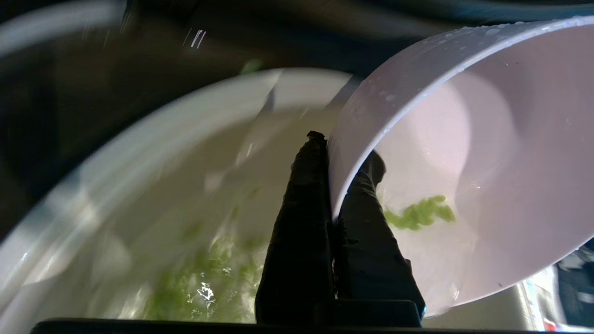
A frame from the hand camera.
Query: Which of the point at x=164, y=270 and the bowl at x=487, y=139 is at the greater distance from the camera?
Result: the point at x=164, y=270
Query: Which one is more distant from the lens: the point at x=528, y=149 or the point at x=370, y=264?
Result: the point at x=528, y=149
Query: the point at x=502, y=167 vs the point at x=542, y=112, which is further away
Result: the point at x=502, y=167
